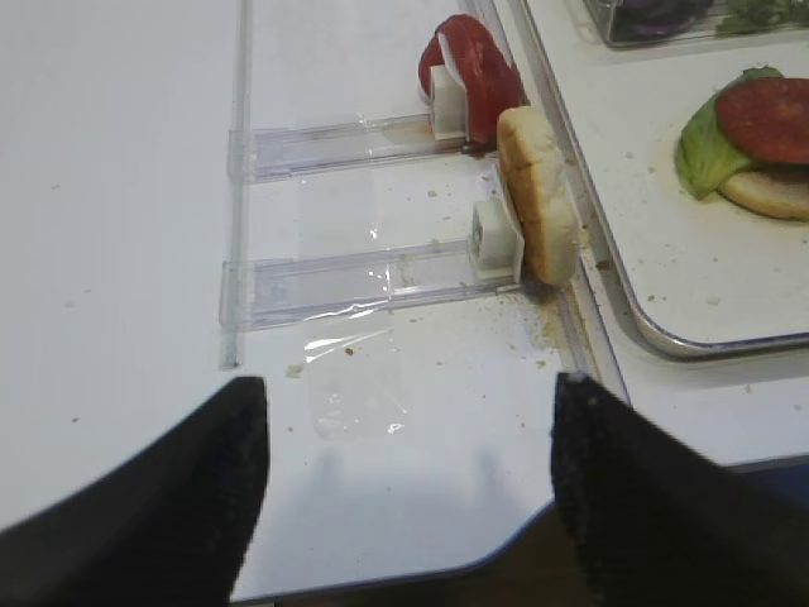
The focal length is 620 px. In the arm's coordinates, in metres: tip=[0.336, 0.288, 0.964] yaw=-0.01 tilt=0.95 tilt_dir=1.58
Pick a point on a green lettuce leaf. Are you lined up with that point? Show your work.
Green lettuce leaf: pixel (709, 158)
Spot straight below the gripper: (416, 555)
Gap right in the picture ~ 0.163 m
Gap up in the picture ~ 0.195 m
Picture right, in the arm's axes = (cos(yaw), sin(yaw)) = (cos(-0.01), sin(-0.01)) = (1.000, -0.010)
Picture up, in the arm's axes = (-sin(yaw), cos(yaw)) = (0.010, 1.000)
Move = gap right * picture right + gap up * picture up = 0.163 * (1.000, -0.010) + 0.195 * (0.010, 1.000) = (0.165, 0.193) m
Goal = tip + move = (0.336, 0.288) + (0.165, 0.193) = (0.501, 0.481) m
Distance to move = sqrt(0.165**2 + 0.193**2) = 0.254 m
Lined up (within 0.02 m)? 0.254 >= 0.02, so no
